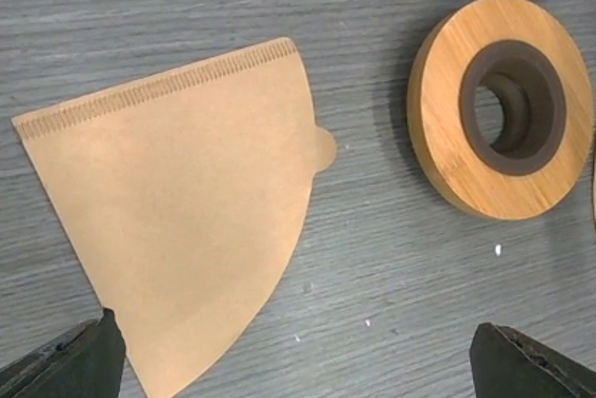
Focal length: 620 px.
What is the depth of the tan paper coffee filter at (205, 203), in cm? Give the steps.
True size ≈ 11.1 cm
Opposite edges: (82, 263), (333, 141)
Size in the image = √((333 − 82)² + (263 − 141)²) = 279 px
Distance = focal length × true size / size in the image = 620 × 11.1 / 279 = 24.7 cm
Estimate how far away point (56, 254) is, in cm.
22.5
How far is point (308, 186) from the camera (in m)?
0.261
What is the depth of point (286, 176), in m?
0.257
